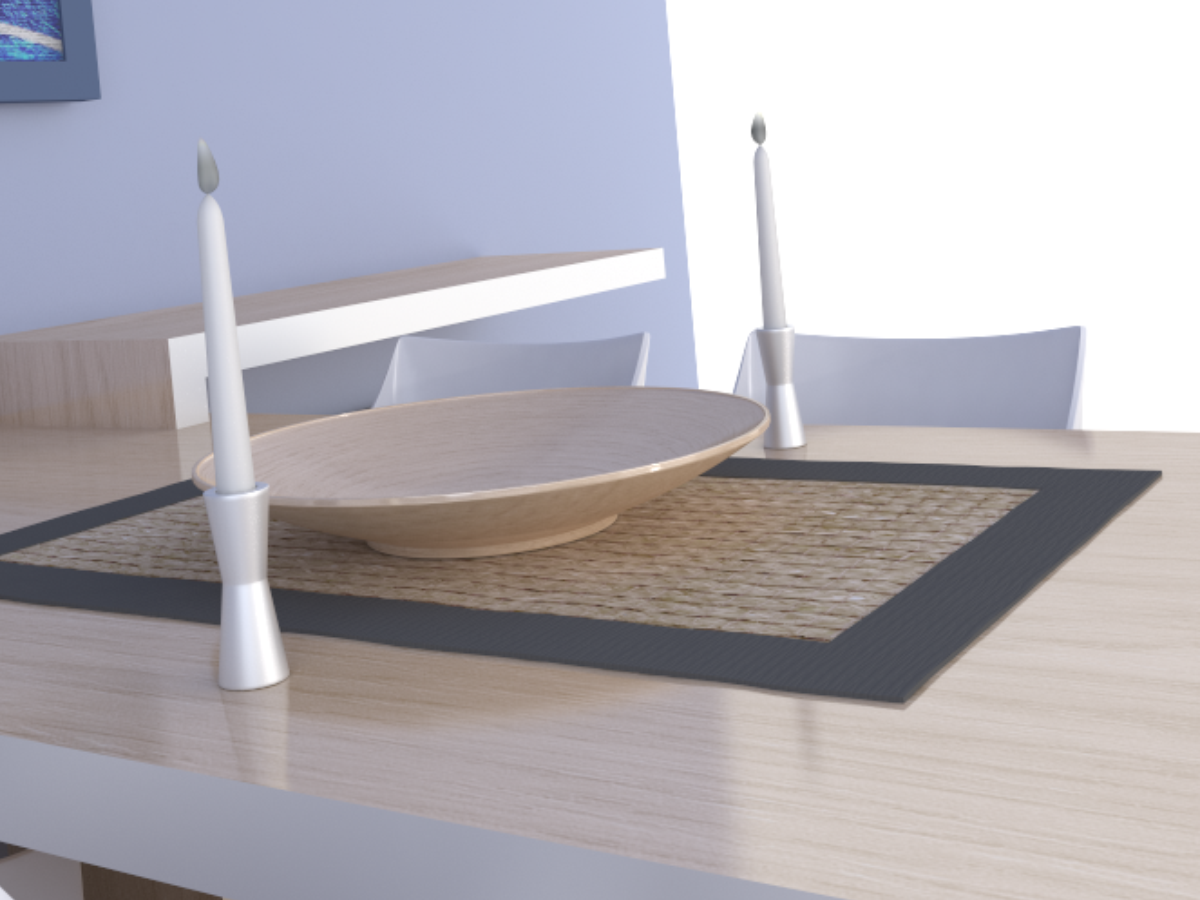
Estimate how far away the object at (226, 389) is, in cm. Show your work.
Edges: (205, 141), (246, 689)
Actual size ≈ 34.9 cm
Size in pixels = √((246 − 205)² + (689 − 141)²) = 550 px
Focal length ≈ 1610 px
Distance from the camera = focal length × actual size / size in pixels = 1610 × 34.9 / 550 = 102.2 cm
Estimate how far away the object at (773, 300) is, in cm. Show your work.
Edges: (762, 116), (783, 448)
Actual size ≈ 34.3 cm
Size in pixels = √((783 − 762)² + (448 − 116)²) = 333 px
Distance from the camera = focal length × actual size / size in pixels = 1610 × 34.3 / 333 = 165.8 cm
